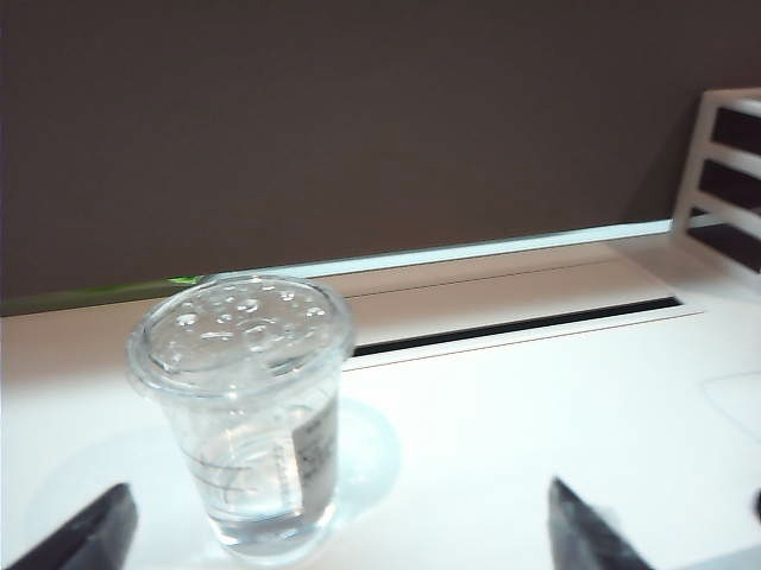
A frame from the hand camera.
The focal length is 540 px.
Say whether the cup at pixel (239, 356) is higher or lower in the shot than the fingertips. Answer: In the shot, the cup at pixel (239, 356) appears higher than the fingertips.
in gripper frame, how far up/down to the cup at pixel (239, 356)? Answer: You'd move 59 millimeters down.
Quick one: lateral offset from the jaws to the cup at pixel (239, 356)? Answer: About 57 millimeters to the left, I think.
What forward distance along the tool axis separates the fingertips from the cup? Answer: 123 millimeters forward.
